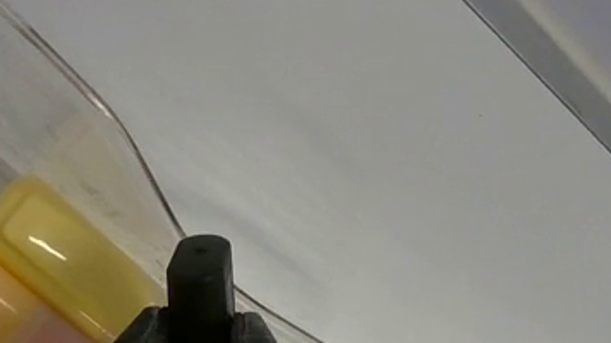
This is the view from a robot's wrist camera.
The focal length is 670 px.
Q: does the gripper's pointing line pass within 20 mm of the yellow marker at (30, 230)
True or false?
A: False
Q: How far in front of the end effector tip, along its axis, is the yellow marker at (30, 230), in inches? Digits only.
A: 0.9
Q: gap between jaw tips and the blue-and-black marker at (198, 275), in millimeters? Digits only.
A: 27
